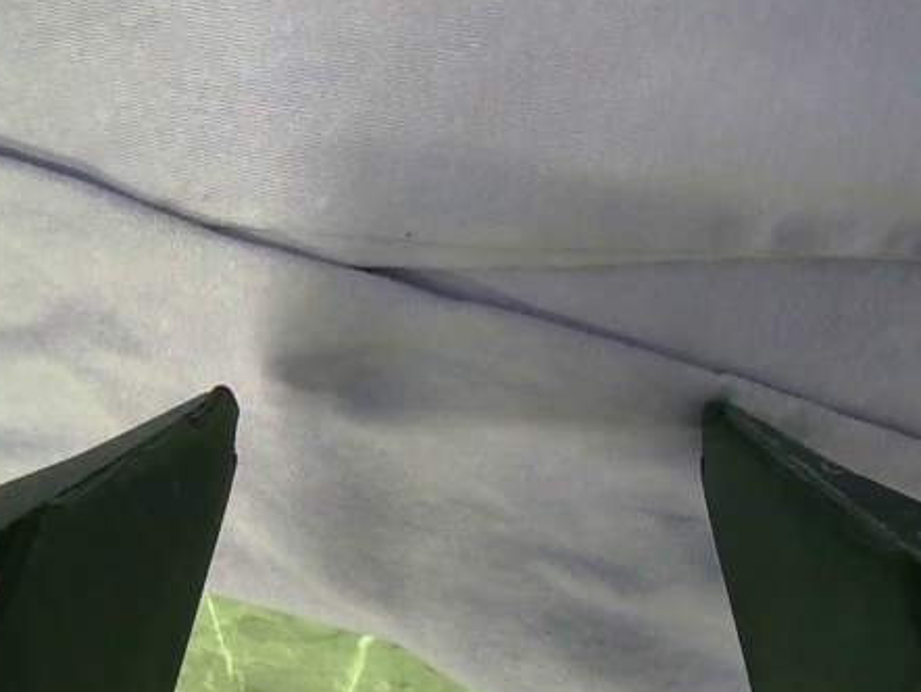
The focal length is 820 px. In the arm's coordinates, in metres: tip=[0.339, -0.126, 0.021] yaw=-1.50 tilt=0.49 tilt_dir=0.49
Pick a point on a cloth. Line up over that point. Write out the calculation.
Cloth: at (488, 142)
Where the gripper would land: (486, 382)
Offset right in the picture ≈ 0.001 m
Offset up in the picture ≈ 0.048 m
Picture right, in the arm's axes = (cos(yaw), sin(yaw)) = (cos(-1.50), sin(-1.50)) = (0.071, -0.997)
Picture up, in the arm's axes = (-sin(yaw), cos(yaw)) = (0.997, 0.071)
Move = offset right · picture right + offset up · picture up = 0.001 · (0.071, -0.997) + 0.048 · (0.997, 0.071) = (0.048, 0.002) m
Goal = tip + move = (0.339, -0.126) + (0.048, 0.002) = (0.387, -0.124) m
Distance to move = √(0.048² + 0.002²) = 0.048 m
Already lined up (within 0.02 m)? 0.048 ≥ 0.02, so no
